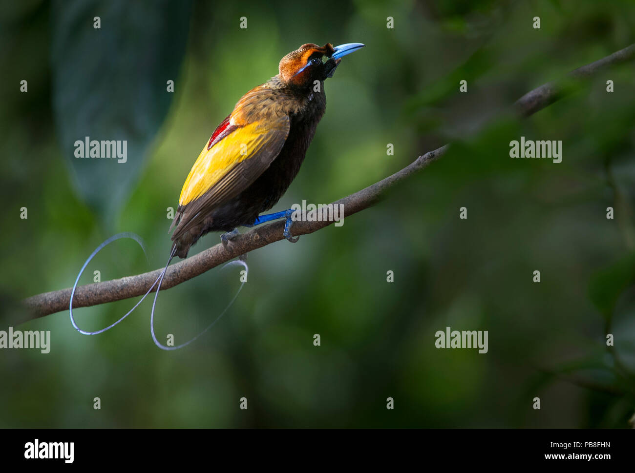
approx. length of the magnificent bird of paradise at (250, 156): 26.5 centimetres
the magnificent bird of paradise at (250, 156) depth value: 55.0 centimetres
